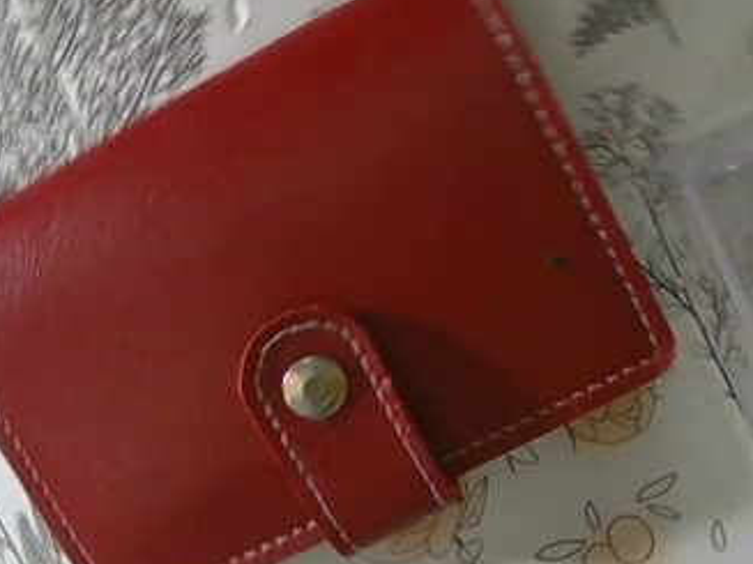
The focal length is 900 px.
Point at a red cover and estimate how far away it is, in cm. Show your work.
Position in the image: (371, 196)
Opposite edges: (15, 467), (579, 150)
Size in the image = √((579 − 15)² + (467 − 150)²) = 647 px
Actual size ≈ 10.2 cm
Depth = focal length × actual size ÷ size in the image = 900 × 10.2 ÷ 647 = 14.2 cm
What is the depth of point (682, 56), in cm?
15.1
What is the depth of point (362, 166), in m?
0.135
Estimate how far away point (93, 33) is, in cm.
16.1
